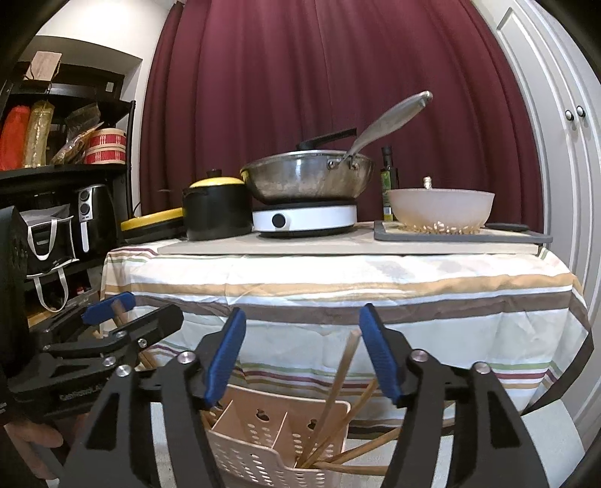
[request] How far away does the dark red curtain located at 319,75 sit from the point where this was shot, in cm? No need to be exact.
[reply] approximately 70 cm
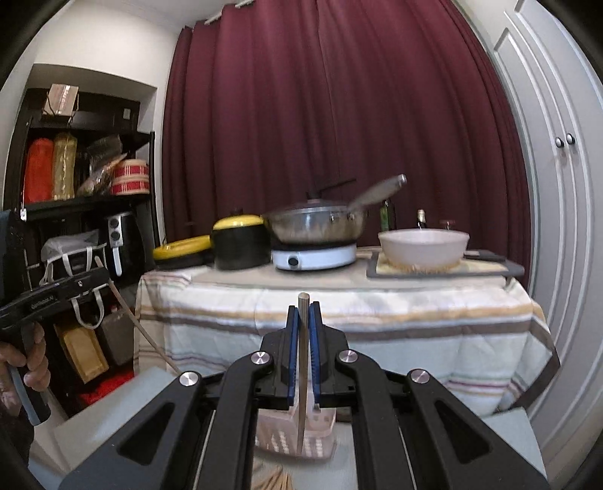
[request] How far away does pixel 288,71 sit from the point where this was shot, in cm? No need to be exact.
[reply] approximately 84 cm
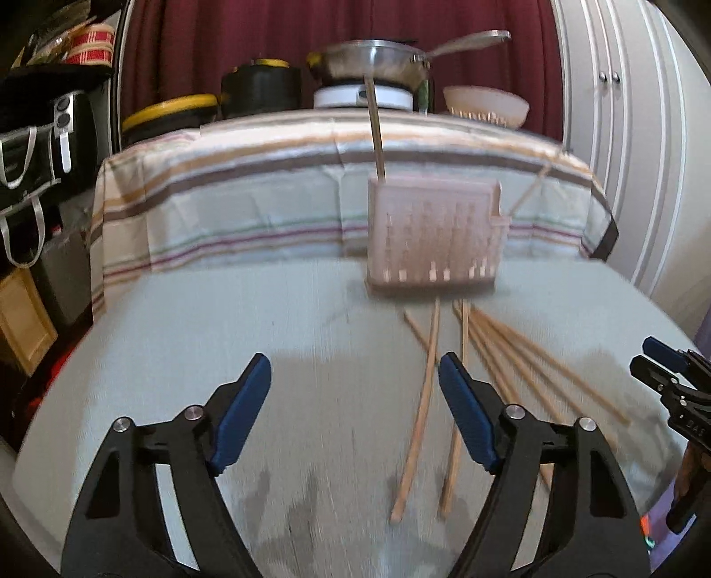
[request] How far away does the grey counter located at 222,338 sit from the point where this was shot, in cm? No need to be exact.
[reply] approximately 27 cm
